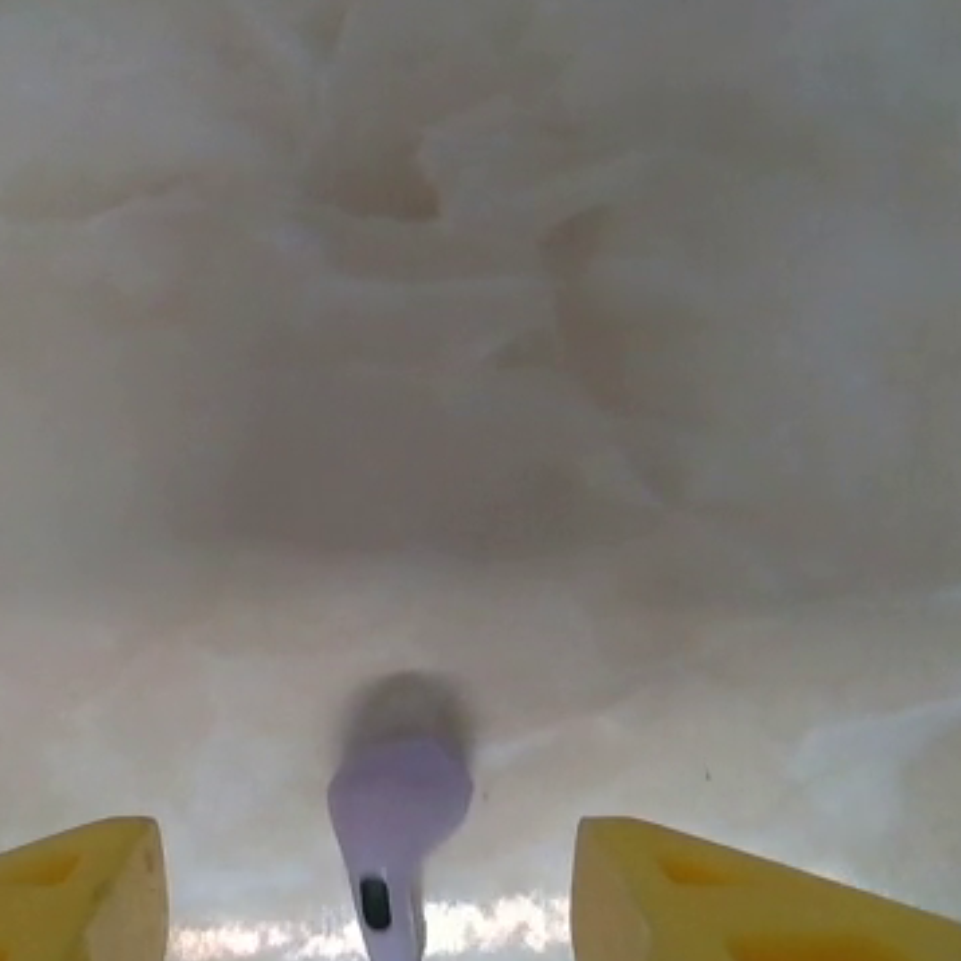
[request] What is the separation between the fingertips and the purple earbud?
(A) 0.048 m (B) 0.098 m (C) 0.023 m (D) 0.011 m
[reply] C
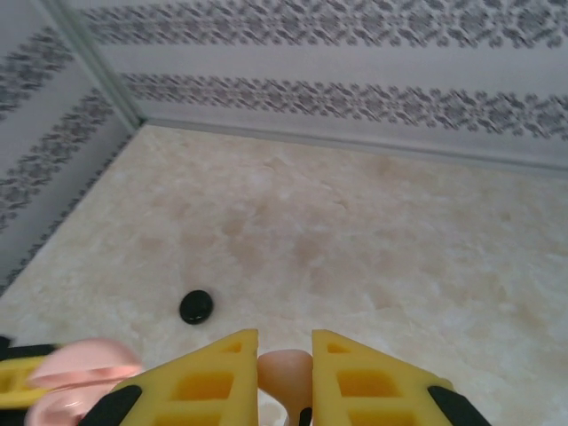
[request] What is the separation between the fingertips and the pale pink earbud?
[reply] 0.007 m
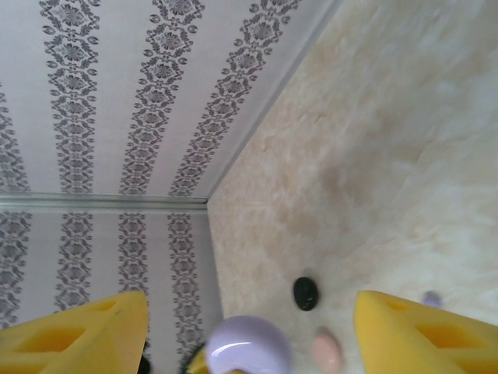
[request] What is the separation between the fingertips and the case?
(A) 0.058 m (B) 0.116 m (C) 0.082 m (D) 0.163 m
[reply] C
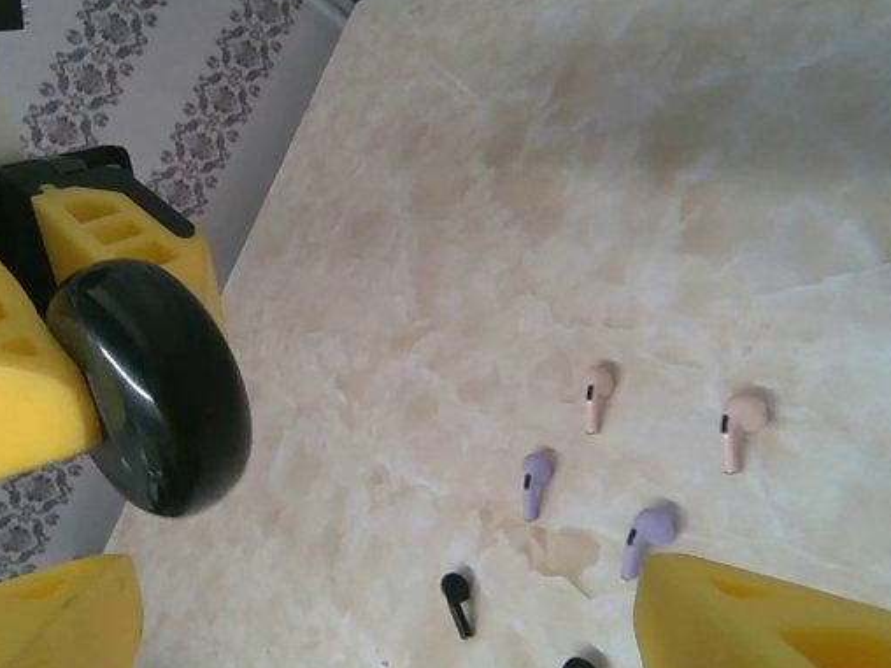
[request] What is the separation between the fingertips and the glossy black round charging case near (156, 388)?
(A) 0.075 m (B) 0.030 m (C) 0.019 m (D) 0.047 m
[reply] D
